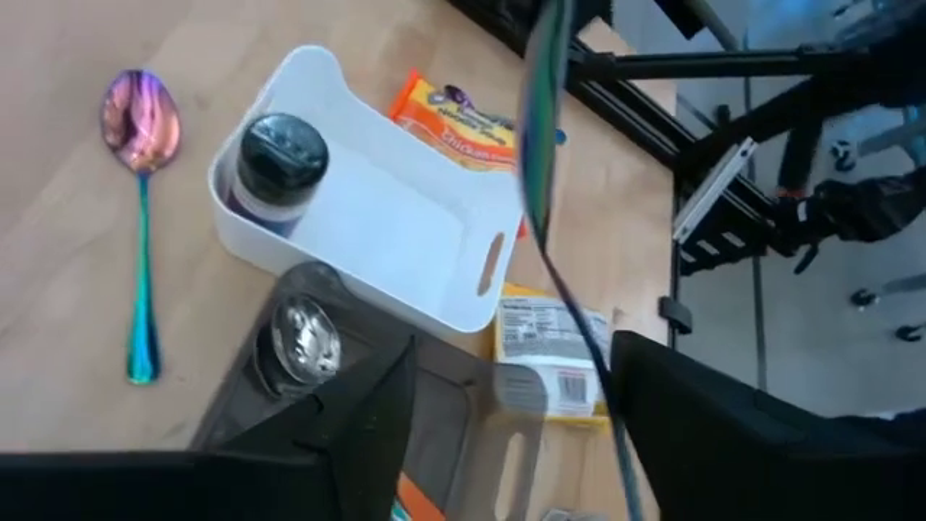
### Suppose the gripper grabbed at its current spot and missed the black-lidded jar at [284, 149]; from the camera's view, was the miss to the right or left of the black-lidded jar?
right

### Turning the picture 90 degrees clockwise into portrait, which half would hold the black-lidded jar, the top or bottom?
top

